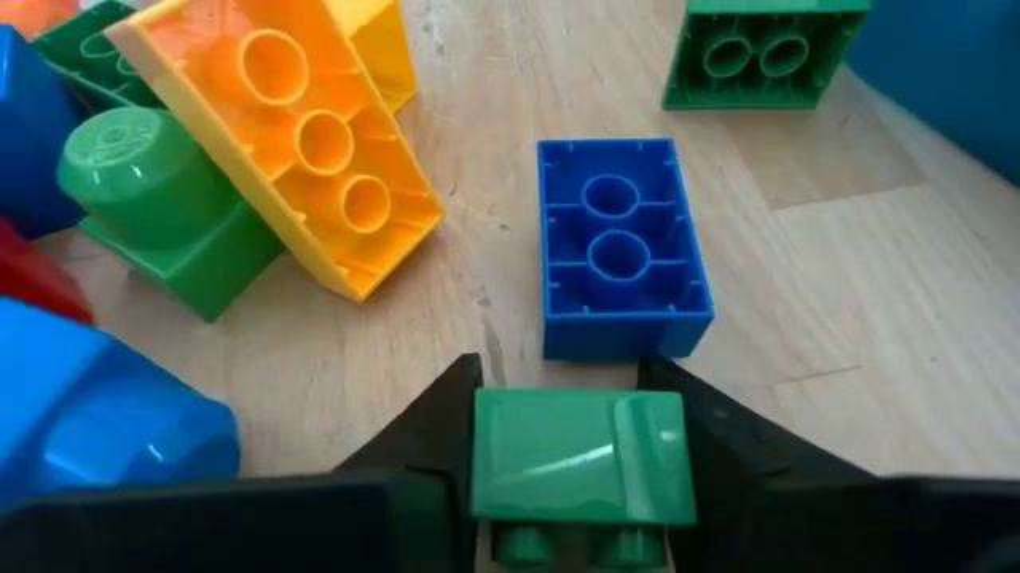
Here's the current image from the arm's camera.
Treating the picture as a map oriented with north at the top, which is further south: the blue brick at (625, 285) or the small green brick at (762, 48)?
the blue brick
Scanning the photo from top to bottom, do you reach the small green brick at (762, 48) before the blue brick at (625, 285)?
yes
